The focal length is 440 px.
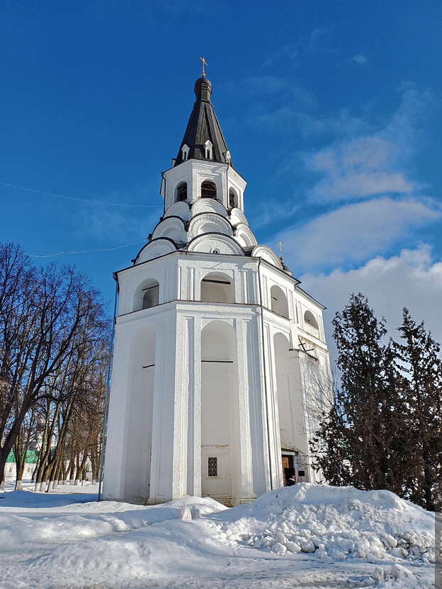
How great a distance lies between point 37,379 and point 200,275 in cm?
919

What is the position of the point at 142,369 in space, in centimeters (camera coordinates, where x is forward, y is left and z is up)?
(1949, 347, -332)

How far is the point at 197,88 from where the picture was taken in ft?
91.9

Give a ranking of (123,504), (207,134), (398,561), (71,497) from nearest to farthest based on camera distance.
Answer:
(398,561) < (123,504) < (71,497) < (207,134)

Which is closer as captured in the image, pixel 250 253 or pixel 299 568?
pixel 299 568

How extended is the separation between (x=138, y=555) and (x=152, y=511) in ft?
18.5

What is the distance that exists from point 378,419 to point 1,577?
8.43 meters

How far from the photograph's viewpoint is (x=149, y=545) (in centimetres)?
619

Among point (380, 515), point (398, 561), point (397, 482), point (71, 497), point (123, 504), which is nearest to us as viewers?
point (398, 561)

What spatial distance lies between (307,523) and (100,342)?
1926cm

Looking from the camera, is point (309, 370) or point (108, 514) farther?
point (309, 370)

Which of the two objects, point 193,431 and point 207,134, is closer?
point 193,431

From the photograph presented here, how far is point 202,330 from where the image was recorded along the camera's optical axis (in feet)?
61.8

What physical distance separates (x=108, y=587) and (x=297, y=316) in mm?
17355

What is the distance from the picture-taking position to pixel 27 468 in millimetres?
48672

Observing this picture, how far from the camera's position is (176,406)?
16.3 metres

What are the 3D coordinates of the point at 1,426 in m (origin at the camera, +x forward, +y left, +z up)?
(18.67, 9.36, -5.62)

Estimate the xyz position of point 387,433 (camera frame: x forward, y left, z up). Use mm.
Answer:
(10563, -3998, -3350)

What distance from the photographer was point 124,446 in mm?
17371

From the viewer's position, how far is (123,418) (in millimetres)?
17816

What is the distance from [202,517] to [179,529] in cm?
234

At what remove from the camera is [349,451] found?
11.1m

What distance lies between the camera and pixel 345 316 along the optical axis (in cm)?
1254
